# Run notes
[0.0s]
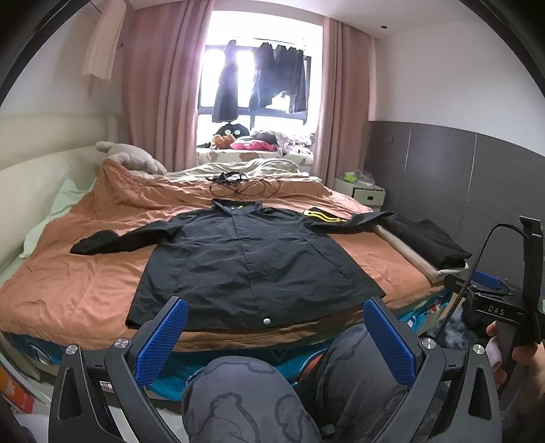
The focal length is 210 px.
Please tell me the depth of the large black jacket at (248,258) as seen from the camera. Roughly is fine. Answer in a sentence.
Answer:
From where the picture was taken, the large black jacket at (248,258) is about 0.5 metres away.
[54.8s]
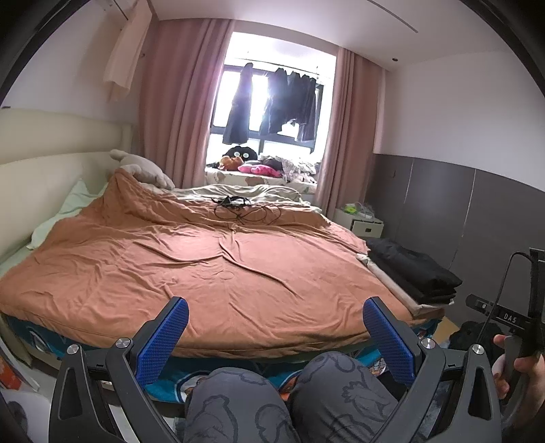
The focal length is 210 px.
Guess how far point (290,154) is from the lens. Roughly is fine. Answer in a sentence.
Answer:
From where the picture was taken, point (290,154) is about 2.8 metres away.
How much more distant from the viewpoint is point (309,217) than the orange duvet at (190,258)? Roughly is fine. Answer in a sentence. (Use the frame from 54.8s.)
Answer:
Point (309,217) is farther from the camera than the orange duvet at (190,258) by 0.6 metres.
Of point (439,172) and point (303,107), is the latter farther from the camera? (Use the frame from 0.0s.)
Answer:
Yes
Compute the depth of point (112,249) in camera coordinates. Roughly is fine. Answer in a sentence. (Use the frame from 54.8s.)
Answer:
Point (112,249) has a depth from the camera of 0.6 metres.
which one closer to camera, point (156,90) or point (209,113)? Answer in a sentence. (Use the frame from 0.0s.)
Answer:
Point (156,90) and point (209,113) differ in depth, and the closer of them is point (156,90).
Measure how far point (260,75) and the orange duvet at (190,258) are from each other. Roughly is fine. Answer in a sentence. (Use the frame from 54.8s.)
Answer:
Going straight from point (260,75) to the orange duvet at (190,258) covers 2.5 metres.
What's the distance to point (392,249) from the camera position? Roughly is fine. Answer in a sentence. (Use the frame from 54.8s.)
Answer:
The distance between the camera and point (392,249) comes out to 0.8 metres.
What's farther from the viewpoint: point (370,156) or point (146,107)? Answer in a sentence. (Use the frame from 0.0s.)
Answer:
Of point (370,156) and point (146,107), the camera is farther from point (370,156).
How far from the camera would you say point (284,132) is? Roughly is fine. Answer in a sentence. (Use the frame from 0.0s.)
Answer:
As far as I can tell, point (284,132) is 2.1 metres from the camera.
